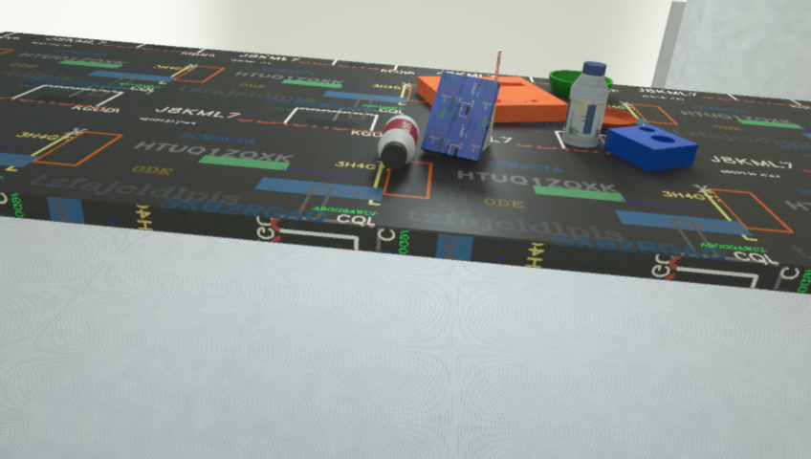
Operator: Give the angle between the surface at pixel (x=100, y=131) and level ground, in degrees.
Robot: 0°
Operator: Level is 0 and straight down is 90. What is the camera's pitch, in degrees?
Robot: 27°
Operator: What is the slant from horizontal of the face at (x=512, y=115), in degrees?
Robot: 90°
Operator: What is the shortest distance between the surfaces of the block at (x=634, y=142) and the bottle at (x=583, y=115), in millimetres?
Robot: 13 mm
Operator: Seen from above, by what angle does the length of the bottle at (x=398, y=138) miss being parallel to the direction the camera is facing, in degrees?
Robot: 3°
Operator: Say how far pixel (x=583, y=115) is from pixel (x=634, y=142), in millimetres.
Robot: 77 mm
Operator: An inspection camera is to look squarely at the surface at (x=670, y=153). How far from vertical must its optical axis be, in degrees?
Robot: 89°
